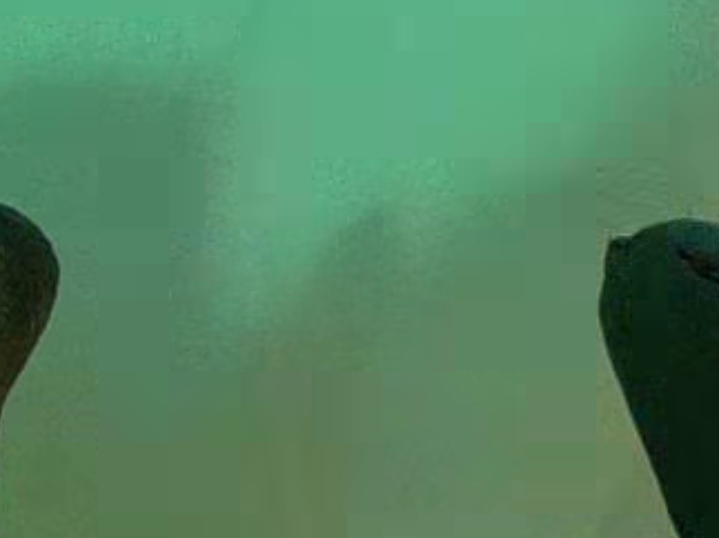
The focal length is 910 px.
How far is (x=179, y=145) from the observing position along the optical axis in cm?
16.6

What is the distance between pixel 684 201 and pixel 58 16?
0.14m

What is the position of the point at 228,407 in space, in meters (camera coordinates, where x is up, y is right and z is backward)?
(-0.030, -0.029, -0.200)

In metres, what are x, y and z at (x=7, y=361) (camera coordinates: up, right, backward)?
(-0.009, -0.035, -0.089)

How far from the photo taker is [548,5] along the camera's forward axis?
0.18m

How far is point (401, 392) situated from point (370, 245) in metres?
0.04

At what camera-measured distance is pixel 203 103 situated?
16.3 centimetres

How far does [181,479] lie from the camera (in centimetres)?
20.5

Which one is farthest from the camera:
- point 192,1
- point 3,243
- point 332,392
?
point 332,392

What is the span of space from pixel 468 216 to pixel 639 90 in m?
0.04

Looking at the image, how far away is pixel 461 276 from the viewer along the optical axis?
0.671 feet

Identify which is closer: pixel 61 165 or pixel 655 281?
pixel 655 281

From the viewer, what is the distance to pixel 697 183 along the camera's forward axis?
0.704ft

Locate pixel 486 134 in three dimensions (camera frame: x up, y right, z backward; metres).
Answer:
(0.028, 0.026, -0.189)

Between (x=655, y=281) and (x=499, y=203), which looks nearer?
(x=655, y=281)

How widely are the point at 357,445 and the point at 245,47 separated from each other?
0.10 metres

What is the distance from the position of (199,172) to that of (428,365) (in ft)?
0.24

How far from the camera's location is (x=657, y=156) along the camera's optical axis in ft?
0.68

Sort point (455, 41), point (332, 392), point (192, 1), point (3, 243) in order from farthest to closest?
point (332, 392) → point (455, 41) → point (192, 1) → point (3, 243)

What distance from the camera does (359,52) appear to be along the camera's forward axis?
0.557 feet

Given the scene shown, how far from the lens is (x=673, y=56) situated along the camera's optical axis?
0.20 metres

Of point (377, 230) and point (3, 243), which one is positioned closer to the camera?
point (3, 243)
